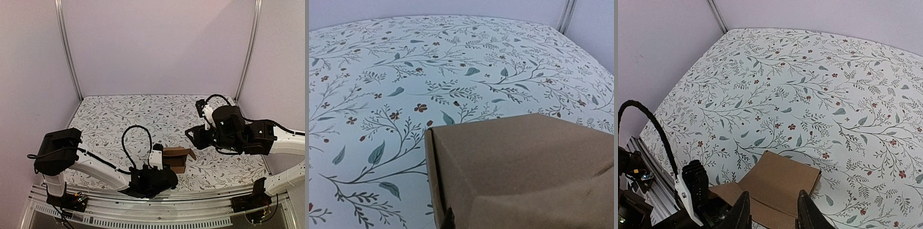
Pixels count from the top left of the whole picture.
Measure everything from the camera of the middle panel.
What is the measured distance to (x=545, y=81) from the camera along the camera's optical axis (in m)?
0.328

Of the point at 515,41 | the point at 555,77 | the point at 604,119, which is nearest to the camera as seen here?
the point at 604,119

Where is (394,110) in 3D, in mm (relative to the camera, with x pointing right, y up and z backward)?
(-86, 5, -233)

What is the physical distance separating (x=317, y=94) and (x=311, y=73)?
85 millimetres

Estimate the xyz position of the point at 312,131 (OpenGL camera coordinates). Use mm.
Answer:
(-193, -21, -190)

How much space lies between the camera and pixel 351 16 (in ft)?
1.544

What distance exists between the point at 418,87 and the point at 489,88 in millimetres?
108

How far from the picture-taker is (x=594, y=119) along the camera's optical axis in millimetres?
270

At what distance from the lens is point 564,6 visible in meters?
0.601

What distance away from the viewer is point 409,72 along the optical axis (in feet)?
0.973

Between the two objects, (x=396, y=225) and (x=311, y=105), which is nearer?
(x=396, y=225)

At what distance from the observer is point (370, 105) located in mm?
234

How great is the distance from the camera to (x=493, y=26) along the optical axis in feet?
1.677

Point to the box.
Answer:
(531, 170)

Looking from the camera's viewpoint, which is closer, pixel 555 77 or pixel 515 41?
pixel 555 77

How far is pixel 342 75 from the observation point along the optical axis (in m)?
0.278

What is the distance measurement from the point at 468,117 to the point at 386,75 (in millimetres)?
156

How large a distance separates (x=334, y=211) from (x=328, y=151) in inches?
2.92
